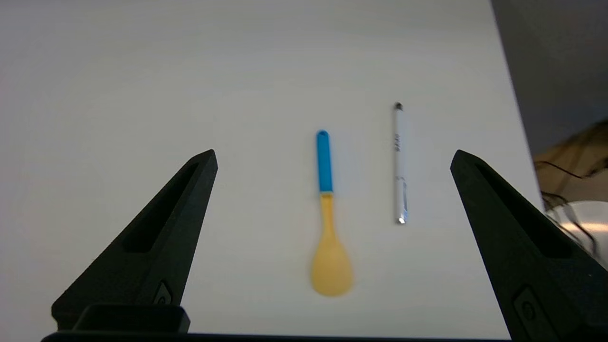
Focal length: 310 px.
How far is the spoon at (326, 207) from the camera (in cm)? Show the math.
True span ≈ 19.9 cm
Edges: (320, 131), (333, 296)
Apparent span = √((333 - 320)² + (296 - 131)²) = 166 px
Depth = focal length · true span / apparent span = 310 · 19.9 / 166 = 37.2 cm
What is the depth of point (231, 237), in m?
0.374
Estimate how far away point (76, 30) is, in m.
0.506
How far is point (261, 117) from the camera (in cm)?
42.5
